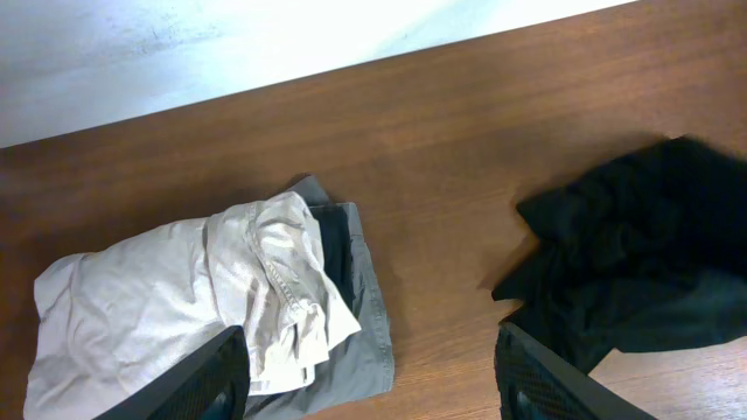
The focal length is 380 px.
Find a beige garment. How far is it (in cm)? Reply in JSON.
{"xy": [153, 305], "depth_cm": 36.8}
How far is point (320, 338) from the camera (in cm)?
35.6
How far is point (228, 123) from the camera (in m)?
0.551
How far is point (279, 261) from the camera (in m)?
0.357
